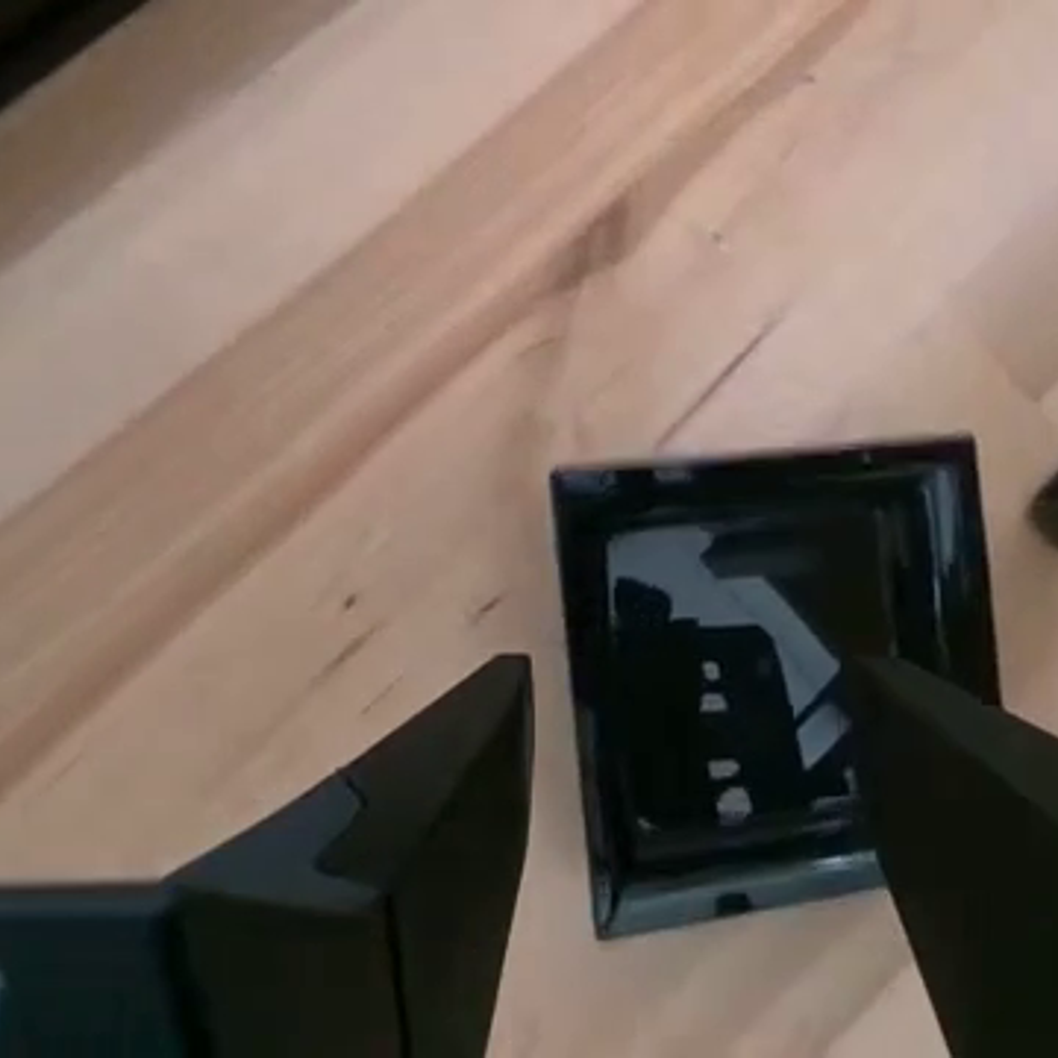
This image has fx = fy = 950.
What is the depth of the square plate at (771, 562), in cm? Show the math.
Actual size ≈ 6.3 cm
Edge pixels: (762, 454), (806, 896)
Size in the image = √((806 − 762)² + (896 − 454)²) = 444 px
Distance from the camera = focal length × actual size / size in the image = 950 × 6.3 / 444 = 13.5 cm
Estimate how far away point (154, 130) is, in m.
0.131
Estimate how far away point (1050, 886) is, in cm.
6.7
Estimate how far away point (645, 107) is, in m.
0.146
